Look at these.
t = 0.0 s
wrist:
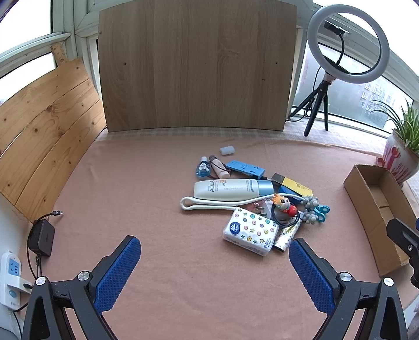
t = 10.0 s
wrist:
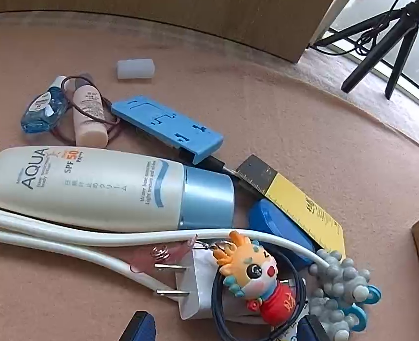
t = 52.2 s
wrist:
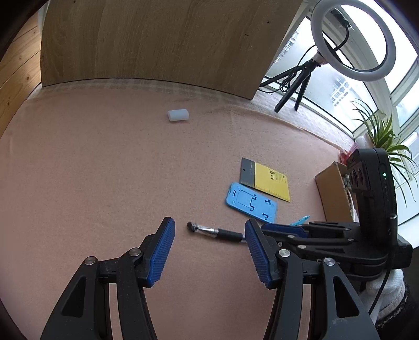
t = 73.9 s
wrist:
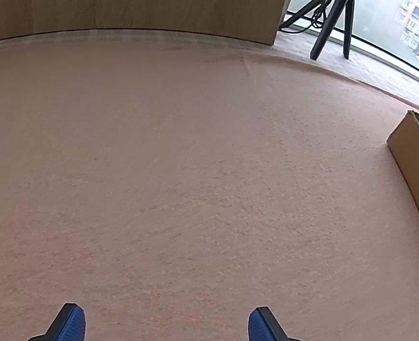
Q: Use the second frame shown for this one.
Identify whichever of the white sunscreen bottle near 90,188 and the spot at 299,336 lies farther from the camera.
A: The white sunscreen bottle near 90,188.
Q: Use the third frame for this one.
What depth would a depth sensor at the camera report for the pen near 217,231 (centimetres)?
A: 17.2 centimetres.
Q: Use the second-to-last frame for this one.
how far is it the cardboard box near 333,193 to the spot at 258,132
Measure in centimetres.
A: 19.3 centimetres.
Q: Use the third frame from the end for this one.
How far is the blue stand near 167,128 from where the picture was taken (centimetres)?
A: 19.2 centimetres.
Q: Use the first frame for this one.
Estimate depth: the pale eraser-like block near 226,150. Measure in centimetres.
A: 40.9 centimetres.
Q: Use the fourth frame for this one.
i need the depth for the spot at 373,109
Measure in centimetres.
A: 42.7 centimetres.
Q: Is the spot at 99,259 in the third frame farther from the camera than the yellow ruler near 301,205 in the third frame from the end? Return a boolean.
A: False
